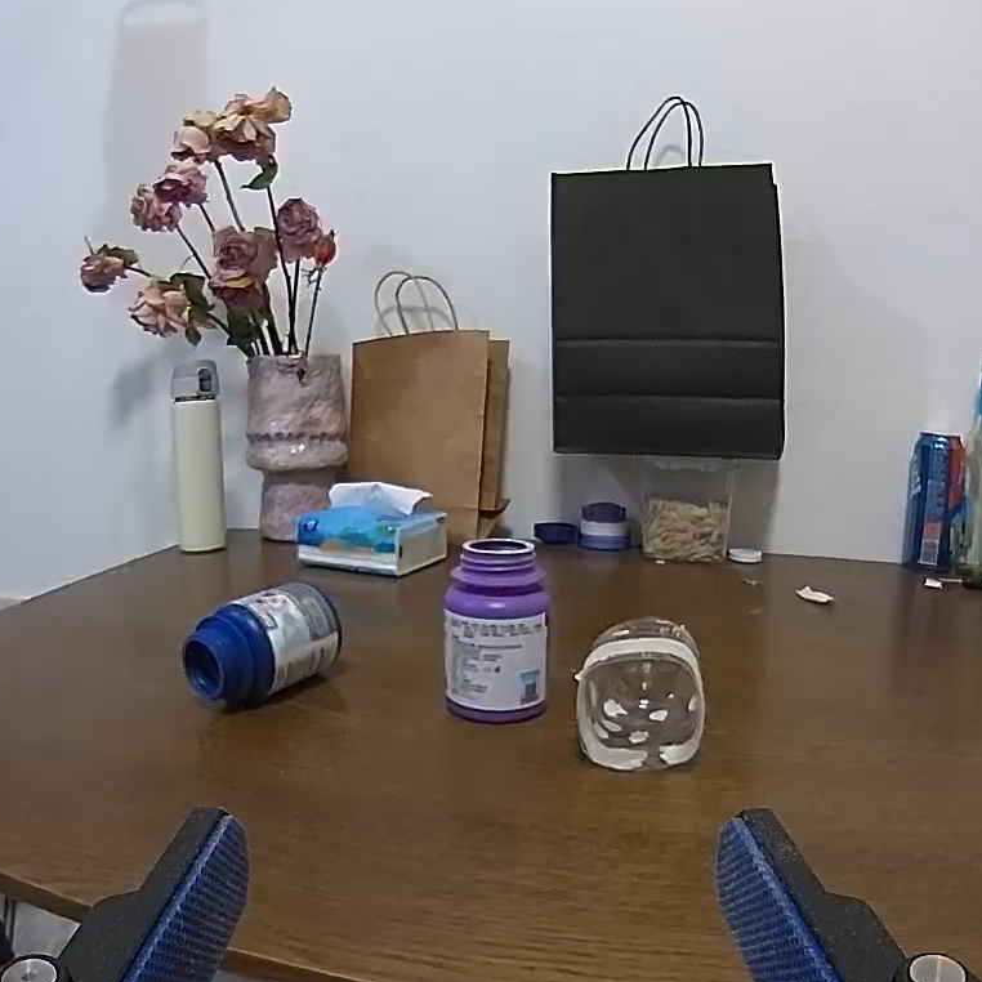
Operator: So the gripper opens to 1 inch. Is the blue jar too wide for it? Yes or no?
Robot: yes
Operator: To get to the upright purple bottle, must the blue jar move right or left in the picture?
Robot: right
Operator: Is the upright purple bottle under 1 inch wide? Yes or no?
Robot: no
